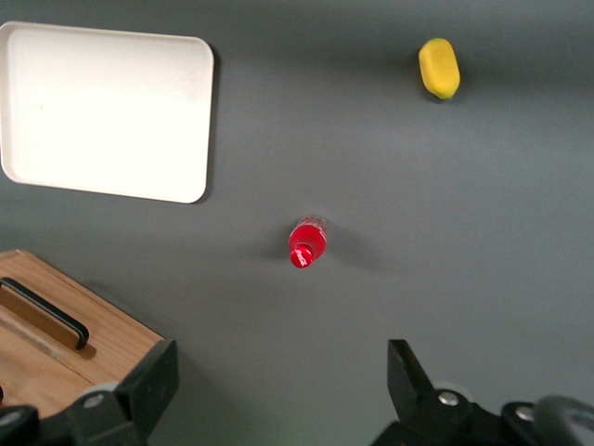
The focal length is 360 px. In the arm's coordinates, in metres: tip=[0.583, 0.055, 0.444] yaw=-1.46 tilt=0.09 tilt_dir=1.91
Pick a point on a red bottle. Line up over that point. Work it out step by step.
Red bottle: pixel (308, 236)
Going straight down, the gripper lands at: (322, 214)
Offset right in the picture: about -0.012 m
Offset up in the picture: about -0.012 m
Picture right, in the arm's axes = (cos(yaw), sin(yaw)) = (cos(-1.46), sin(-1.46)) = (0.111, -0.994)
Picture up, in the arm's axes = (-sin(yaw), cos(yaw)) = (0.994, 0.111)
Move = offset right * picture right + offset up * picture up = -0.012 * (0.111, -0.994) + (-0.012) * (0.994, 0.111) = (-0.013, 0.011) m
Goal = tip + move = (0.583, 0.055) + (-0.013, 0.011) = (0.570, 0.066) m
Length of the move = sqrt((-0.013)^2 + 0.011^2) = 0.017 m
Lined up before the move (within 0.02 m)? 0.017 < 0.02, so yes
